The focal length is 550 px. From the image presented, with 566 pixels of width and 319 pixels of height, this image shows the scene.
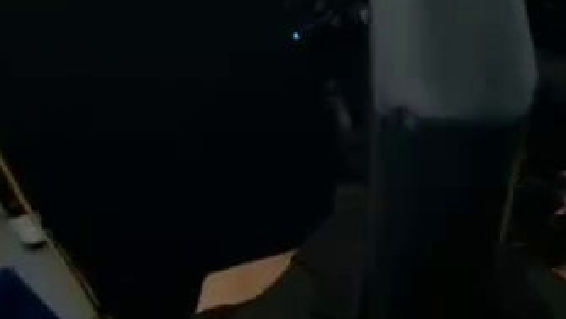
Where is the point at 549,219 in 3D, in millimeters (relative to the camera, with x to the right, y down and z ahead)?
(174, 40, 345)

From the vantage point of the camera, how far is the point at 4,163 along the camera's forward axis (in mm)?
1392

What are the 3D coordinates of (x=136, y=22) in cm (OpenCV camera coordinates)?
(-31.0, -29.3, 118.9)

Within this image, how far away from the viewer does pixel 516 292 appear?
0.208 feet

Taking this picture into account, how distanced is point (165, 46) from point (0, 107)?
419mm

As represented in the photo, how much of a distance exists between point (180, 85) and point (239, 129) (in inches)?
6.54

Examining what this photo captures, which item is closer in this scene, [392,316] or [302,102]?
[392,316]

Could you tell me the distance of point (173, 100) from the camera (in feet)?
4.167

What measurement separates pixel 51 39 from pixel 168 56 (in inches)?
9.87

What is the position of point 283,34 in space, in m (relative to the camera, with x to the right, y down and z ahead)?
(0.004, -0.271, 1.181)

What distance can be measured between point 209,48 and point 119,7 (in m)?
0.202

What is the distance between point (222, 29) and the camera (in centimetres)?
118.5

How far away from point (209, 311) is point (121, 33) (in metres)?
0.644

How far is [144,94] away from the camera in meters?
1.269

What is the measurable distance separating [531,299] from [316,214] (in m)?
1.317

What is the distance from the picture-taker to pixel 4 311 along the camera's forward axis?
159.7 centimetres

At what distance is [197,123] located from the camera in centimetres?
129.1

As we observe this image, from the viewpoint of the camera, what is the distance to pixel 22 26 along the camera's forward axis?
1.211m

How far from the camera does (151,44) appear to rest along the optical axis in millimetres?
1212

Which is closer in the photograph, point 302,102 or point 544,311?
point 544,311
